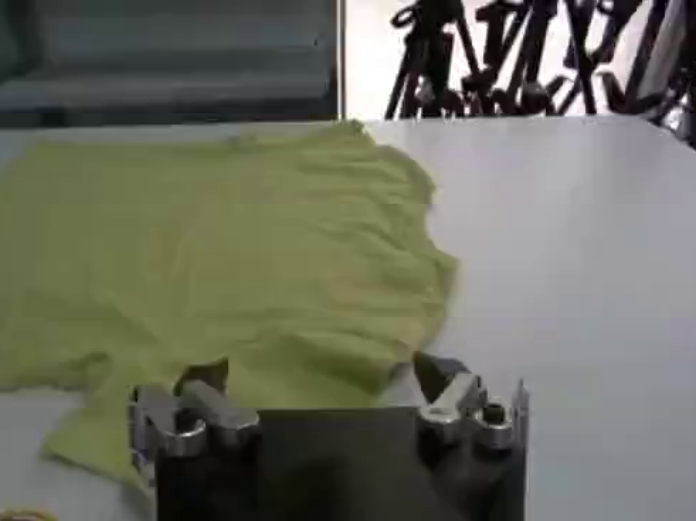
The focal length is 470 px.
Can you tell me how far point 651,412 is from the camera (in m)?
0.241

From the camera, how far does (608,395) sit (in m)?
0.250

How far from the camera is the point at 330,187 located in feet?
1.397

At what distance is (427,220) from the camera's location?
383 mm

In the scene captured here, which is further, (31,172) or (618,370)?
(31,172)

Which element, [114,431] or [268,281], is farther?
[268,281]

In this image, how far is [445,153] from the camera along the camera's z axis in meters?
0.479

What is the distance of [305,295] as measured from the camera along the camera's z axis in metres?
0.308

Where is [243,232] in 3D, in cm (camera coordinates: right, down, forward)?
(-8.4, -2.2, 37.0)

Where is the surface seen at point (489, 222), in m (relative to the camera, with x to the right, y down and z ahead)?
(0.111, -0.029, 0.381)

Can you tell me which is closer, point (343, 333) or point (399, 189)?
point (343, 333)

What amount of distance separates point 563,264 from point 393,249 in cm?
11.8

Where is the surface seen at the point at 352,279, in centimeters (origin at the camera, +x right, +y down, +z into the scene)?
(0.2, 1.3, 32.4)

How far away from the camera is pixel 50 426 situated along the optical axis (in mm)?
233

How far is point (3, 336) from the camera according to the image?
28.1 centimetres

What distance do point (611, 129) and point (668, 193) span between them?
13.3cm

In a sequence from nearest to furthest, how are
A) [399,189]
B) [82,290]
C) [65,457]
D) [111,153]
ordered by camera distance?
[65,457] → [82,290] → [399,189] → [111,153]

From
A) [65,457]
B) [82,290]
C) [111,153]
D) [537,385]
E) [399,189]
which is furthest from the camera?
[111,153]

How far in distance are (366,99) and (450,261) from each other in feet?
4.228

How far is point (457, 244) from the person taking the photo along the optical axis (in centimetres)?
35.8

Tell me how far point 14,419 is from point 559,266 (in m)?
0.350

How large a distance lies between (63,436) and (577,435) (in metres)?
0.254

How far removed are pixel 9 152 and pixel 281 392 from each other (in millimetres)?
487
